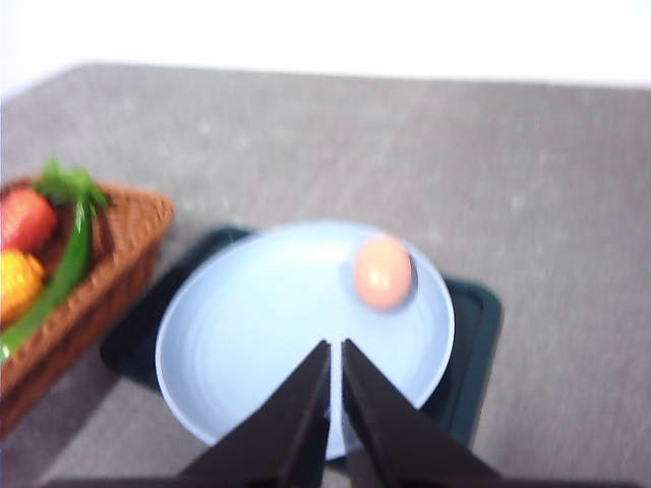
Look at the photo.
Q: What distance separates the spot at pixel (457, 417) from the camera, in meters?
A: ~0.274m.
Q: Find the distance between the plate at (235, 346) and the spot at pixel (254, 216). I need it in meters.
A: ~0.165m.
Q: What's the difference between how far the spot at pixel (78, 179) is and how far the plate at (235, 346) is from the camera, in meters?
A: ~0.088m.
